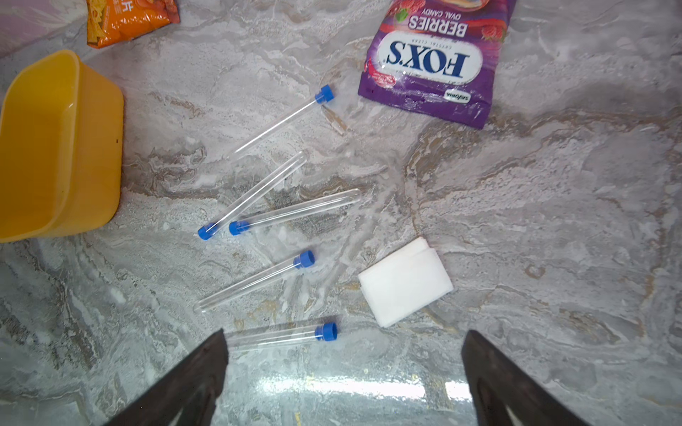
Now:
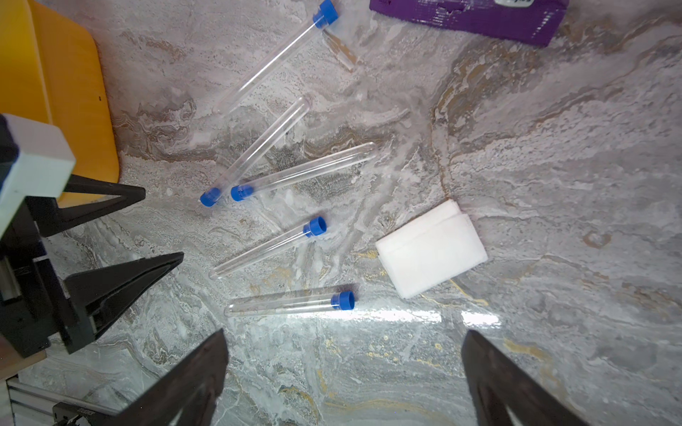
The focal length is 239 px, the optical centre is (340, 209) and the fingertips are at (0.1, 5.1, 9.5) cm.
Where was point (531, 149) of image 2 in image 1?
[479, 200]
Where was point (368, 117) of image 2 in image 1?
[355, 170]
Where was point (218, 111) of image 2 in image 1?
[227, 158]
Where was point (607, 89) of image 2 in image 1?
[525, 160]
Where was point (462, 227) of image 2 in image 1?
[431, 260]
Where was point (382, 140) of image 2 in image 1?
[365, 187]
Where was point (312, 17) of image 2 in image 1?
[314, 96]
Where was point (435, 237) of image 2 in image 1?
[409, 269]
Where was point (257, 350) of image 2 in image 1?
[232, 394]
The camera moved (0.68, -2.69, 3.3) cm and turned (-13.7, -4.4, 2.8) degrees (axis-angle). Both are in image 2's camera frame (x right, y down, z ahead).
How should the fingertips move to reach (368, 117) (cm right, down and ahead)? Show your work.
Match in image 1: (355, 170)
Lens distortion: small, but non-square pixels can throw off triangulation
Estimated depth ≈ 21.5 cm
Right of the camera ≈ 2.5 cm
Down from the camera ≈ -7.6 cm
From the fingertips = (right, down, depth) − fingertips = (2.5, -7.6, 21.5) − (0.1, 5.1, 9.5) = (2.4, -12.7, 12.0) cm
Between the fingers? no
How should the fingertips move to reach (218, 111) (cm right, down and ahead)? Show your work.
Match in image 1: (227, 158)
Lens distortion: small
Corrected for the turn = (227, 158) rotated by (13.7, 4.4, -2.8) degrees = (237, 102)
Parallax in x = 237 − 218 = 19 px
Pixels from centre = 237 − 340 = -103 px
Depth = (focal length × move right − pixels from centre × move ahead) ÷ parallax = (239 × 0.68 − (-103) × 3.3) ÷ 19 = (162.52 − (-339.9)) ÷ 19 = 502.42 ÷ 19 = 26.4 cm
Right of the camera ≈ -13.4 cm
Down from the camera ≈ -10.1 cm
From the fingertips = (right, down, depth) − fingertips = (-13.4, -10.1, 26.4) − (0.1, 5.1, 9.5) = (-13.5, -15.2, 16.9) cm
Between the fingers? no
